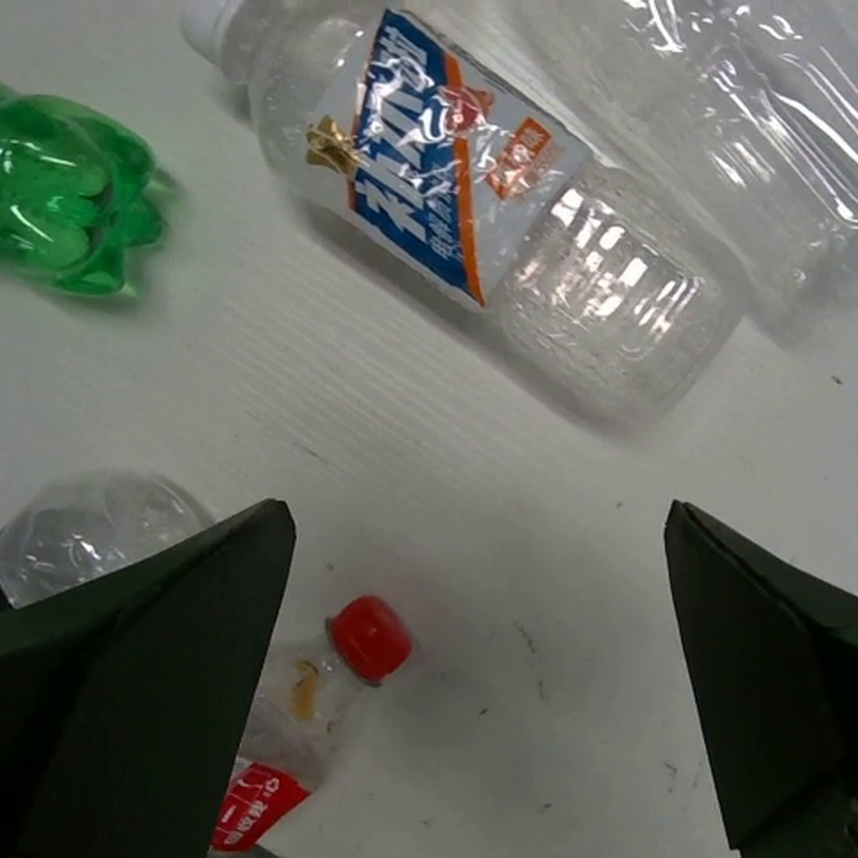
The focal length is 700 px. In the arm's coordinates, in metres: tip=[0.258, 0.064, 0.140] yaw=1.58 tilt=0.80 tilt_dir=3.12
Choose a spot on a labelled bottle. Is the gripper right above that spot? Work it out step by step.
Labelled bottle: pixel (386, 126)
Going straight down, the gripper lands at: (481, 452)
Gap right in the image ≈ -0.028 m
Gap up in the image ≈ 0.101 m
Image right, in the arm's axes = (cos(yaw), sin(yaw)) = (cos(1.58), sin(1.58)) = (-0.009, 1.000)
Image up, in the arm's axes = (-sin(yaw), cos(yaw)) = (-1.000, -0.009)
Move = gap right × image right + gap up × image up = -0.028 × (-0.009, 1.000) + 0.101 × (-1.000, -0.009) = (-0.101, -0.029) m
Goal = tip + move = (0.258, 0.064) + (-0.101, -0.029) = (0.157, 0.035) m
Length of the move = √((-0.101)² + (-0.029)²) = 0.105 m
Lined up (within 0.02 m)? 0.105 ≥ 0.02, so no
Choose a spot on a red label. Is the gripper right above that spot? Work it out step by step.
Red label: pixel (263, 794)
Going straight down, the gripper lands at: (481, 452)
Gap right in the image ≈ -0.077 m
Gap up in the image ≈ -0.120 m
Image right, in the arm's axes = (cos(yaw), sin(yaw)) = (cos(1.58), sin(1.58)) = (-0.009, 1.000)
Image up, in the arm's axes = (-sin(yaw), cos(yaw)) = (-1.000, -0.009)
Move = gap right × image right + gap up × image up = -0.077 × (-0.009, 1.000) + (-0.120) × (-1.000, -0.009) = (0.121, -0.076) m
Goal = tip + move = (0.258, 0.064) + (0.121, -0.076) = (0.379, -0.012) m
Length of the move = √(0.121² + (-0.076)²) = 0.143 m
Lined up (within 0.02 m)? 0.143 ≥ 0.02, so no
